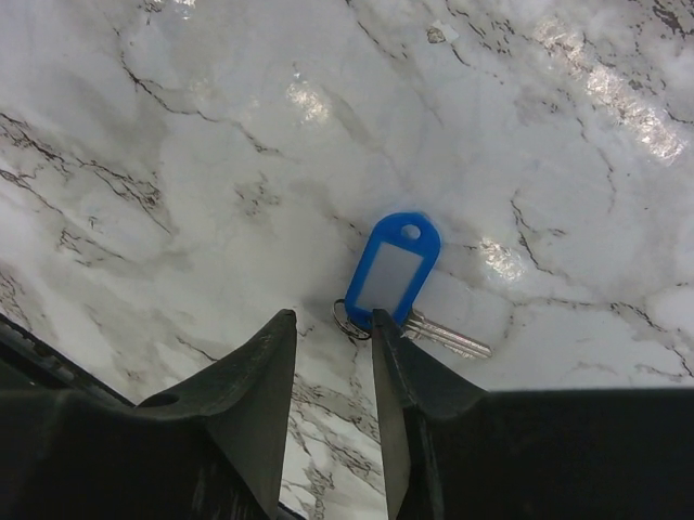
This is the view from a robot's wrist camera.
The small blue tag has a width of 2.2 centimetres.
